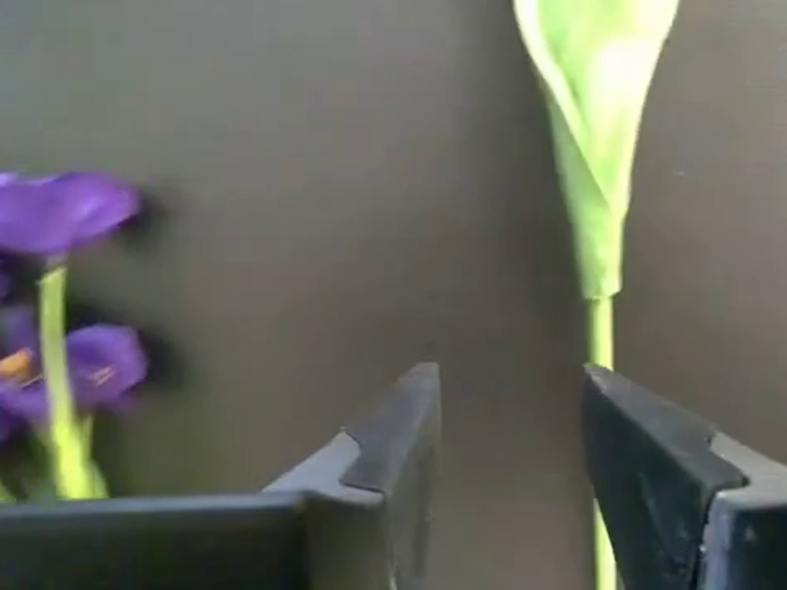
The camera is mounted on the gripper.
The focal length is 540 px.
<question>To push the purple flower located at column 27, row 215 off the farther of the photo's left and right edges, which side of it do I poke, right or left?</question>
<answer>Left.</answer>
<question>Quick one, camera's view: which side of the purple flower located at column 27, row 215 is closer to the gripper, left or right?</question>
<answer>Right.</answer>
